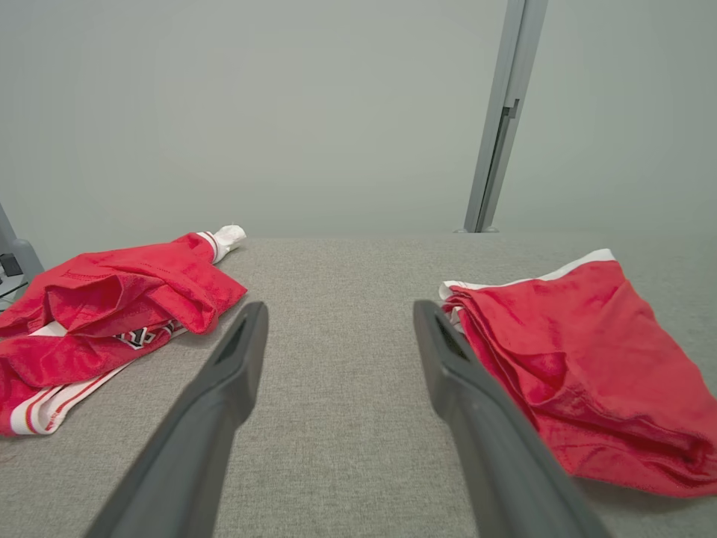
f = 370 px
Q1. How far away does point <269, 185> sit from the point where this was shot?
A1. Its depth is about 744 millimetres.

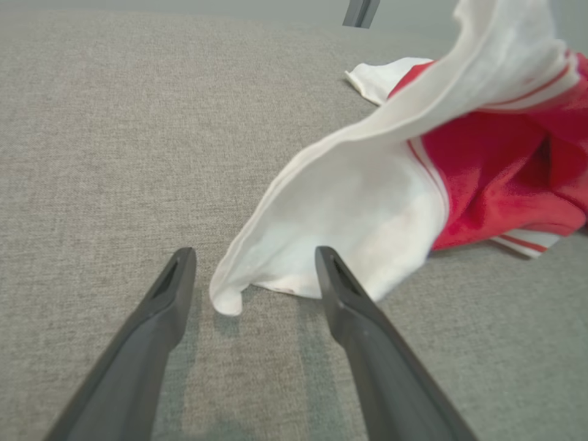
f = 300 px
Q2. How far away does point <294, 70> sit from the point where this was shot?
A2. Its depth is about 246 millimetres.

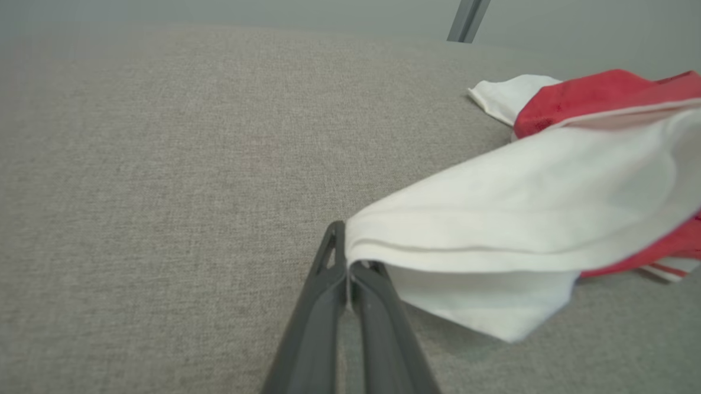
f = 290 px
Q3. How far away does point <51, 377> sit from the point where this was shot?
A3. Its depth is about 91 millimetres.

